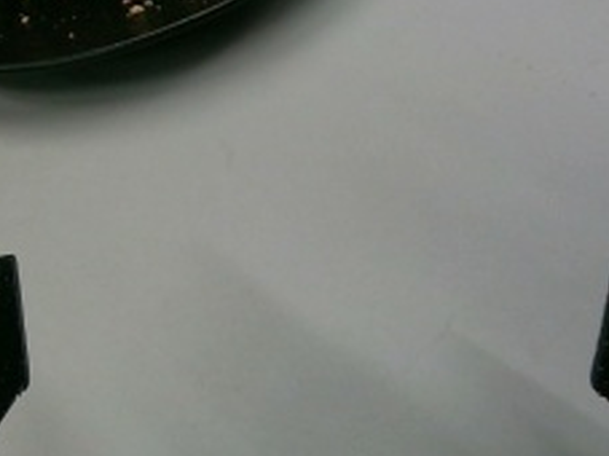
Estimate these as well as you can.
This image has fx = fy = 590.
Question: Can you tell how much farther the camera is from point (551, 12) than from point (240, 366)? (Unit: inches) Leave out the unit.
Answer: 2.1

Question: Which is farther away in this picture, point (486, 202) or point (288, 414)?
Answer: point (486, 202)

Question: Point (167, 28) is how far from the camera? (Unit: inches) Leave out the unit.
Answer: 6.7

Question: How far is point (240, 366) located from point (551, 12)? (Unit: inches) Leave out the unit.
Answer: 5.7

